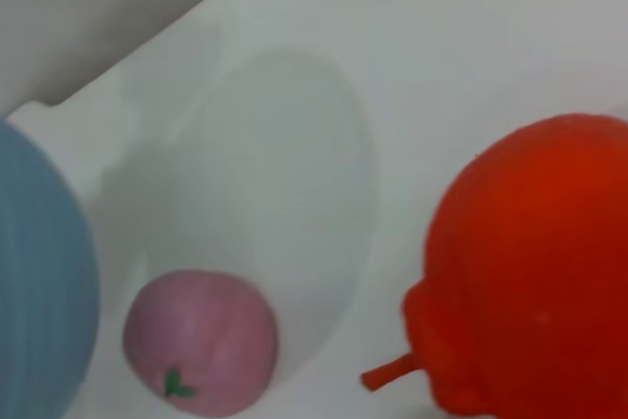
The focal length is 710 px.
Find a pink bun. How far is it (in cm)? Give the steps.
Location: (201, 343)
Endpoints: (127, 316), (275, 365)
Size in the image = √((275 - 127)² + (365 - 316)²) = 156 px
Real size ≈ 6.5 cm
Distance = focal length · real size / size in the image = 710 · 6.5 / 156 = 29.6 cm
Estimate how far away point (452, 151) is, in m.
0.26
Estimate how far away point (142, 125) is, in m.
0.42
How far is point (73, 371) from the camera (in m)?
0.23
